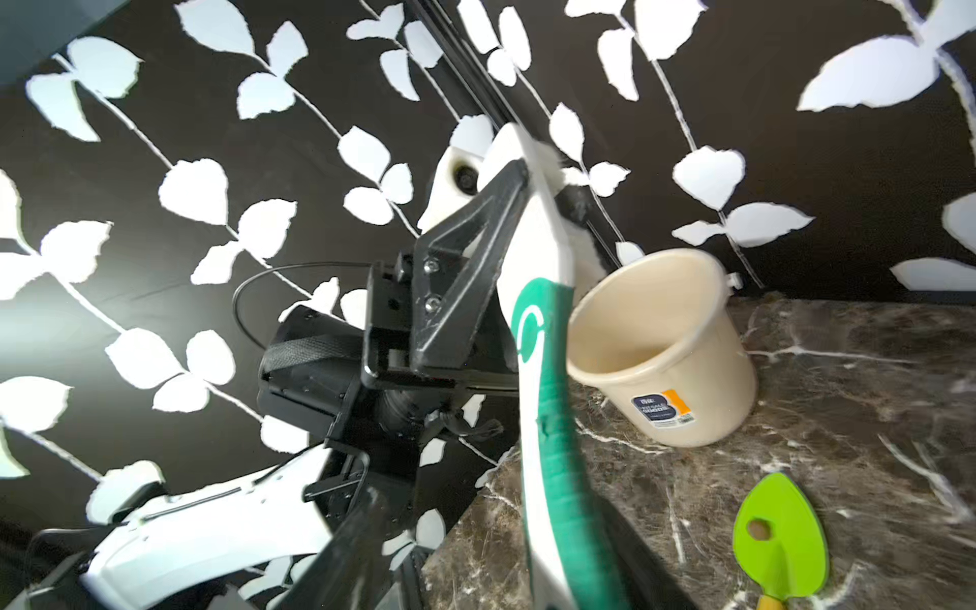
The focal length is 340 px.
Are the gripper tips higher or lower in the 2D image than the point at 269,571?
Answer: higher
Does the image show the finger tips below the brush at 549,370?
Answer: yes
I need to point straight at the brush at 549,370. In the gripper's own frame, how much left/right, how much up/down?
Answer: 0.016 m right and 0.038 m up
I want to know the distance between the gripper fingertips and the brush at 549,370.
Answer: 0.042 m
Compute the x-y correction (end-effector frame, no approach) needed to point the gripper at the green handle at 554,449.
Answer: 0.015 m right and 0.031 m up
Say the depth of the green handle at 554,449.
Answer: 0.073 m
